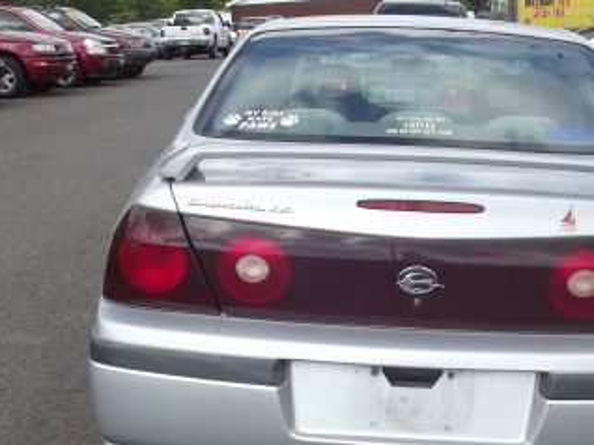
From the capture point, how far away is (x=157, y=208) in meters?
2.77

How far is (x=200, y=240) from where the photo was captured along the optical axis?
269cm

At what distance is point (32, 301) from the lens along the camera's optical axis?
5600 mm

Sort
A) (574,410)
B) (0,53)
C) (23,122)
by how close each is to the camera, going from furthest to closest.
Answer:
(0,53) > (23,122) > (574,410)

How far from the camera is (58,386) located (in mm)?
4326

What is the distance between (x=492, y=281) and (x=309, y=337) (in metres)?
0.49

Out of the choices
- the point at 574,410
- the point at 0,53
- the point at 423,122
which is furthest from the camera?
the point at 0,53

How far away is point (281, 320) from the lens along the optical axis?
2.63m

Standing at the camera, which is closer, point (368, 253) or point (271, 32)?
point (368, 253)

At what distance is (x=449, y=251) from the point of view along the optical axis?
2.54 m

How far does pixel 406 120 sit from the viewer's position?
3346 mm

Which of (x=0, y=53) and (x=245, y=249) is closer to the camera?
(x=245, y=249)

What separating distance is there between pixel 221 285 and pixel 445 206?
63 centimetres

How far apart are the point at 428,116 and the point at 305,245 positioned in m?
0.96

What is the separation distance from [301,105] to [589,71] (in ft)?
3.43

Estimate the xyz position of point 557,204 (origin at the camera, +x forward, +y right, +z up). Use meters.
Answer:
(2.58, 0.68, 0.05)

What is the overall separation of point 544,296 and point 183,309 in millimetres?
961

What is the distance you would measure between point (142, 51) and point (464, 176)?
75.7 feet

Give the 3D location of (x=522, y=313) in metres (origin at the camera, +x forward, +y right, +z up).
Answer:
(2.55, 0.58, -0.23)

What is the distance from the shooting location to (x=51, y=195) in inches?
350

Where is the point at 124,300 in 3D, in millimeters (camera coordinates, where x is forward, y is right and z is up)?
(2798, -478, -216)

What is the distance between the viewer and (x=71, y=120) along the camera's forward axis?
15061 mm

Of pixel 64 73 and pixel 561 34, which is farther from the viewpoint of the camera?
pixel 64 73
